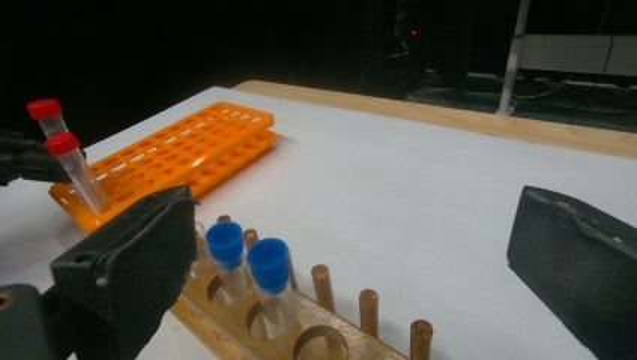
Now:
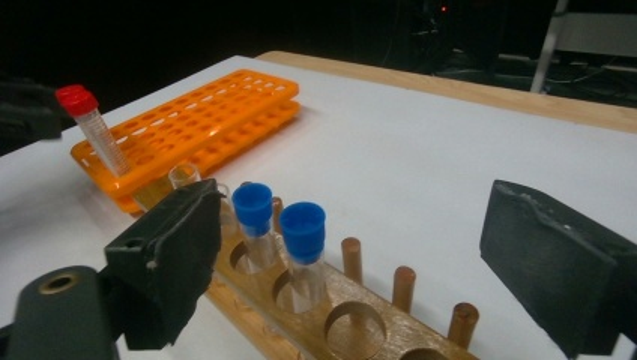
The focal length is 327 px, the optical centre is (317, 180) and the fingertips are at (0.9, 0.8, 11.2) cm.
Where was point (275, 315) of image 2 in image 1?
[248, 343]
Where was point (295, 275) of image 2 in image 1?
[265, 304]
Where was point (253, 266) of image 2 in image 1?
[228, 297]
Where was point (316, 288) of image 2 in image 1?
[286, 315]
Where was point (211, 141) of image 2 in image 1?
[190, 174]
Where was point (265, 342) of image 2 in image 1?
out of view
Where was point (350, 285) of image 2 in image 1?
[317, 310]
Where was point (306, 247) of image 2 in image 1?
[273, 279]
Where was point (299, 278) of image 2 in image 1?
[270, 306]
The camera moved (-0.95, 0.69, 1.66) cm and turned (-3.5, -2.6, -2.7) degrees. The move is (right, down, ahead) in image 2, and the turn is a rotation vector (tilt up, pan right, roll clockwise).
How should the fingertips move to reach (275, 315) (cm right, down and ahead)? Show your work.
Same point in image 1: (248, 343)
Lens distortion: small
Without the rotation = (248, 343) rotated by (3.5, 2.6, 2.7) degrees = (258, 315)
Disparity in x = 258 − 275 = -17 px
Pixels from centre = 258 − 317 = -59 px
Depth = (focal length × move right − pixels from centre × move ahead) / disparity = (327 × (-0.95) − (-59) × 1.66) / (-17) = (-310.65 − (-97.94)) / (-17) = -212.71 / (-17) = 12.5 cm
Right of the camera = (x − centre x) × depth / focal length = (275 − 317) × 12.5 / 327 = -1.6 cm
Down from the camera = (y − centre y) × depth / focal length = (315 − 180) × 12.5 / 327 = 5.2 cm
From the fingertips = (right, down, depth) − fingertips = (-1.6, 5.2, 12.5) − (0.9, 0.8, 11.2) = (-2.5, 4.4, 1.3) cm
Between the fingers? no
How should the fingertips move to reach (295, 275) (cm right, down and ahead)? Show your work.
Same point in image 1: (265, 304)
Lens distortion: small
Without the rotation = (265, 304) rotated by (3.5, 2.6, 2.7) degrees = (276, 279)
Disparity in x = 276 − 295 = -19 px
Pixels from centre = 276 − 317 = -41 px
Depth = (focal length × move right − pixels from centre × move ahead) / disparity = (327 × (-0.95) − (-41) × 1.66) / (-19) = (-310.65 − (-68.06)) / (-19) = -242.59 / (-19) = 12.8 cm
Right of the camera = (x − centre x) × depth / focal length = (295 − 317) × 12.8 / 327 = -0.9 cm
Down from the camera = (y − centre y) × depth / focal length = (275 − 180) × 12.8 / 327 = 3.7 cm
From the fingertips = (right, down, depth) − fingertips = (-0.9, 3.7, 12.8) − (0.9, 0.8, 11.2) = (-1.8, 2.9, 1.6) cm
Between the fingers? no
